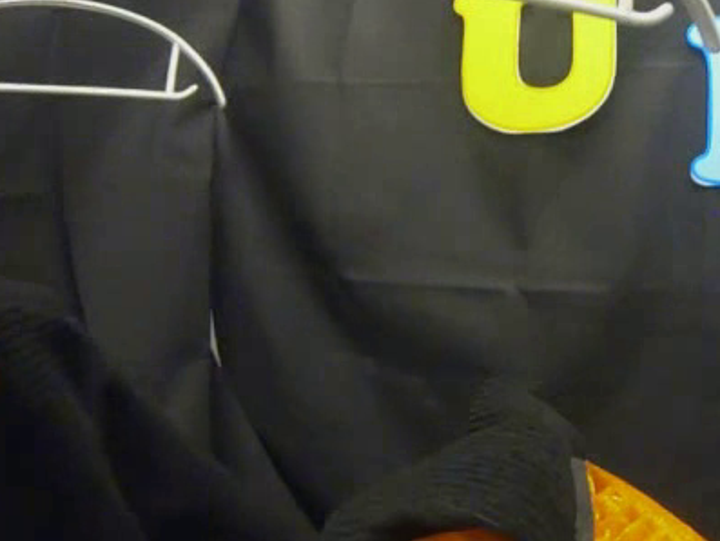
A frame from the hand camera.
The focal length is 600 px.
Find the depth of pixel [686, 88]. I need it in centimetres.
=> 69.0 cm
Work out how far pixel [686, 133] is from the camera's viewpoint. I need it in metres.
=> 0.695 m
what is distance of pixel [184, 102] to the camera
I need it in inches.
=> 40.4 in
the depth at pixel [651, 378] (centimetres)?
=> 74.5 cm
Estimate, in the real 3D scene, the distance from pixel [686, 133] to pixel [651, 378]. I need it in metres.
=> 0.406 m
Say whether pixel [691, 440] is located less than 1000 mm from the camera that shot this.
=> Yes
